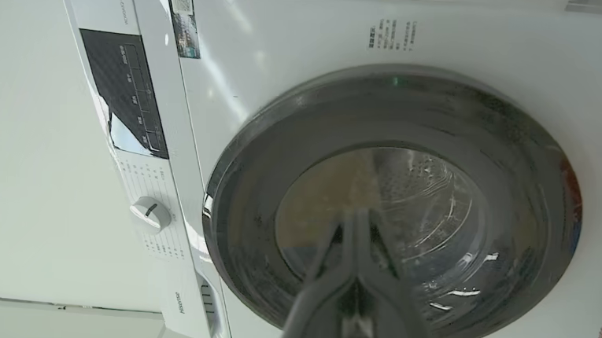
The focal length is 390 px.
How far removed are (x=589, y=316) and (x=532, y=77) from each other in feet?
1.437

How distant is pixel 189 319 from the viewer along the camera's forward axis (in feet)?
2.220

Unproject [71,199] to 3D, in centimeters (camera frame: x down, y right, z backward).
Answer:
(10.1, -73.8, -134.4)

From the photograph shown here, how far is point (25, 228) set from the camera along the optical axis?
1.436 meters

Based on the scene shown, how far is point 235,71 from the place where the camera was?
0.443 m

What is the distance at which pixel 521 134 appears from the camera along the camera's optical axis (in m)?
0.384

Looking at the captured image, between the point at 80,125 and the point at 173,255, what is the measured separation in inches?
30.54

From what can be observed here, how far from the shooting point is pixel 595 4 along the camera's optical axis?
0.400m

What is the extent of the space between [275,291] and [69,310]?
1454 millimetres

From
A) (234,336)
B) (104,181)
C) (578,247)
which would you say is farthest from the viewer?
(104,181)

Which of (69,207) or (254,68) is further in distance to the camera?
(69,207)

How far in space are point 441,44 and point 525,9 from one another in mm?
88

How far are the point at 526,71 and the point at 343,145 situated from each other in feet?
0.695

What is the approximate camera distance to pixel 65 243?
4.753 feet

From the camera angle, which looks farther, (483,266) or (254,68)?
(483,266)

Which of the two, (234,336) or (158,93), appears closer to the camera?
(158,93)

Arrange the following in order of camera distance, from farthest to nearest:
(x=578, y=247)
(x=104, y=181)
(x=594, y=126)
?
1. (x=104, y=181)
2. (x=578, y=247)
3. (x=594, y=126)

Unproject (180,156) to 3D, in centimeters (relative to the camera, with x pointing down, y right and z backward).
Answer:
(-1.5, -14.9, -51.3)

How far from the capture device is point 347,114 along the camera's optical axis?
1.325 feet

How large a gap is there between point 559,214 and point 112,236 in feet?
4.529

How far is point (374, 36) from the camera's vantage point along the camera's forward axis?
15.84 inches

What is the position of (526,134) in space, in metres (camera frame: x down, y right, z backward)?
(-0.038, 0.235, -0.383)

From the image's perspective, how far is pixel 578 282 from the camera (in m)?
0.528
